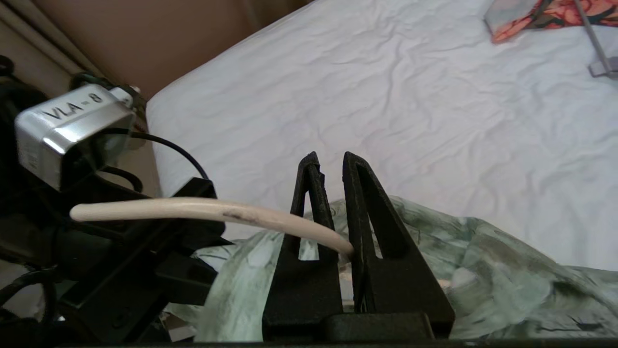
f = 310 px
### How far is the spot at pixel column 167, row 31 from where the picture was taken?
62.0 in

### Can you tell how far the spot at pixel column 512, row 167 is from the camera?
20.5 in

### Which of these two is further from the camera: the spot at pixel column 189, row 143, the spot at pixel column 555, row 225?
the spot at pixel column 189, row 143

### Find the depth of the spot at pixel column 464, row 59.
25.5 in

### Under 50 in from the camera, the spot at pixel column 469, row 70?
yes

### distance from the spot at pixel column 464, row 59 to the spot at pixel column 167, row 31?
58.5 in

